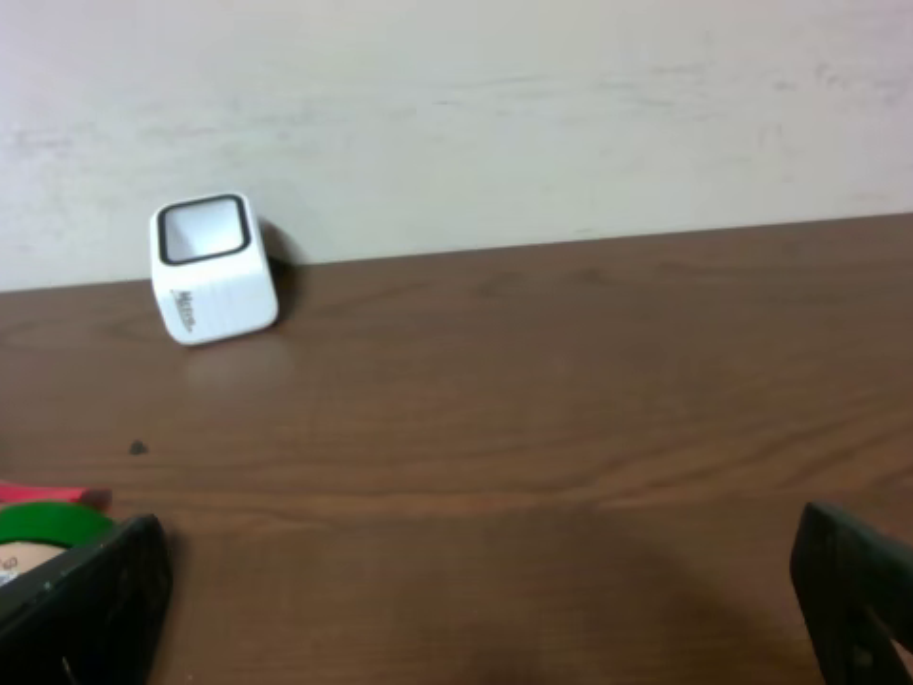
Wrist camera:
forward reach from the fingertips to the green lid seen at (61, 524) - 124 mm
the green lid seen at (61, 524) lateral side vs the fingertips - left
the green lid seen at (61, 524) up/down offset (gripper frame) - down by 102 mm
